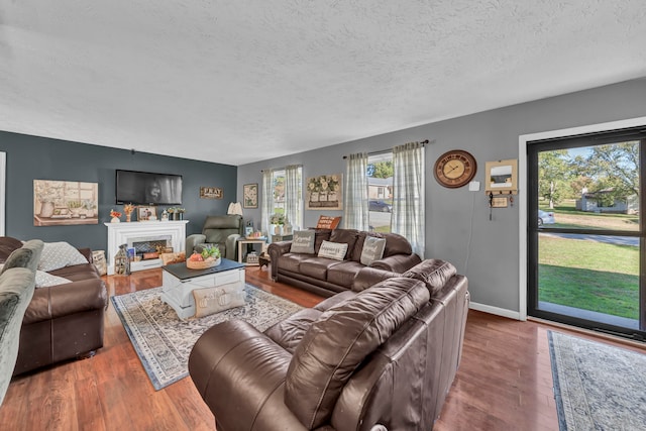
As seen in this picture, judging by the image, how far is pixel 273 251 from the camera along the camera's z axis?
413 centimetres

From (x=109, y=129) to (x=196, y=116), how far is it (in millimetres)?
1617

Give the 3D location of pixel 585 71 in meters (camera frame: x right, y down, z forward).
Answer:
(2.25, -1.24, 2.12)

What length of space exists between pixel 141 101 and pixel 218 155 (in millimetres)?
2855

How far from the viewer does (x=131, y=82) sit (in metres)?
2.30

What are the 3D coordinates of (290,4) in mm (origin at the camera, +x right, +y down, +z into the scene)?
(-192, -1233, 1448)

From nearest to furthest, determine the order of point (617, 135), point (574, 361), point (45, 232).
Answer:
point (574, 361)
point (617, 135)
point (45, 232)

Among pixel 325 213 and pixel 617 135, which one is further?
pixel 325 213

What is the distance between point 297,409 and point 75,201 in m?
5.63

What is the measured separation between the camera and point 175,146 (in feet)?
15.4

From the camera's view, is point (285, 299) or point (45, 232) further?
point (45, 232)

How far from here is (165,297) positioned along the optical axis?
3035mm

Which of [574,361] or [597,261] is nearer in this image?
[574,361]

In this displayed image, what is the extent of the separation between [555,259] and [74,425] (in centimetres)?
433

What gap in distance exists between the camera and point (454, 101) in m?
2.74

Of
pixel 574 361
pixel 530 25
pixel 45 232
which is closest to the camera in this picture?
pixel 530 25

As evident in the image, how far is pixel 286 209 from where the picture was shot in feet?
17.7

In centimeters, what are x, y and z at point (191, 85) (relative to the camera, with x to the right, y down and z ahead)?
(-126, -125, 238)

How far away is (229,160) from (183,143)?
1.66 metres

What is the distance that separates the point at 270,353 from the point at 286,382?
0.87 feet

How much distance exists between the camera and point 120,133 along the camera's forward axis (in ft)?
12.7

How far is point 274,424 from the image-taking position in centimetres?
82

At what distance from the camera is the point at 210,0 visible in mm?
1406
